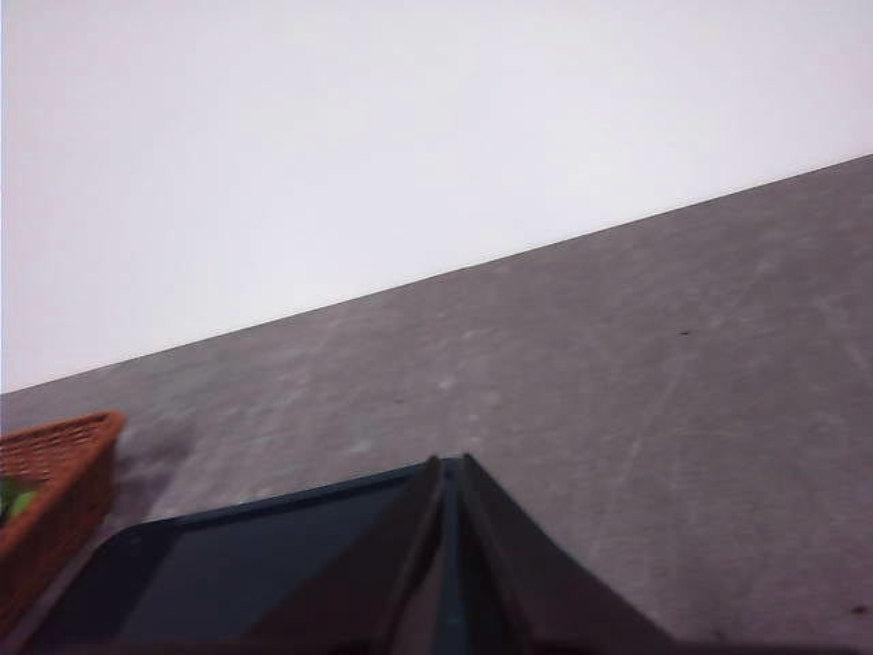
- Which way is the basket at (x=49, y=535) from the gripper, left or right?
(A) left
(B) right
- A
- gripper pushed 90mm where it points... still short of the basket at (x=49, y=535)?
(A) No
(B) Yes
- B
